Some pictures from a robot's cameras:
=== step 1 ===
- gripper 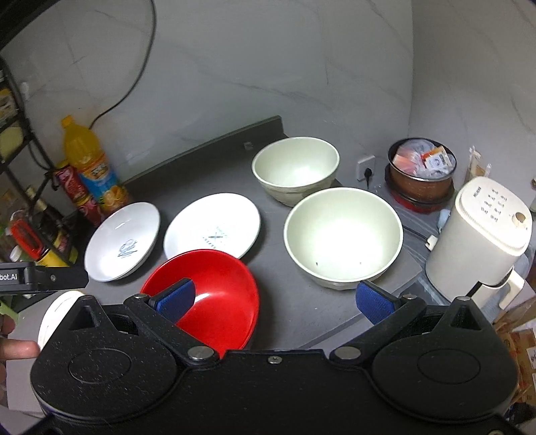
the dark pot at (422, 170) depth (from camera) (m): 0.61
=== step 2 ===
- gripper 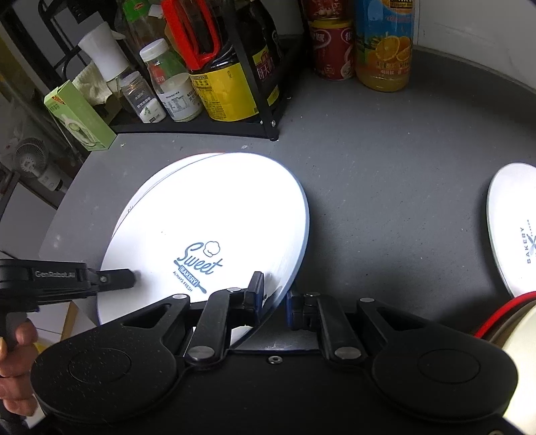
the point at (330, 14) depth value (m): 0.23
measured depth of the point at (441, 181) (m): 0.21
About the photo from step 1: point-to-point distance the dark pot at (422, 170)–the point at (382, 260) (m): 0.47
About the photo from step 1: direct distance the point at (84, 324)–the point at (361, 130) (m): 0.84
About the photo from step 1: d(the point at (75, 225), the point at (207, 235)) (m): 0.35
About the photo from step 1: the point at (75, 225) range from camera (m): 0.44
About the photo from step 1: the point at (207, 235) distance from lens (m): 0.42
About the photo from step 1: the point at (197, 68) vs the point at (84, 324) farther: point at (197, 68)
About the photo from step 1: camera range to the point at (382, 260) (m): 0.30
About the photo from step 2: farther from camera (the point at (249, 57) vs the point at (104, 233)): point at (104, 233)
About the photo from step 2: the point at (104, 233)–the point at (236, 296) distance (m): 0.29
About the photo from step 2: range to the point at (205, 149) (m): 0.30
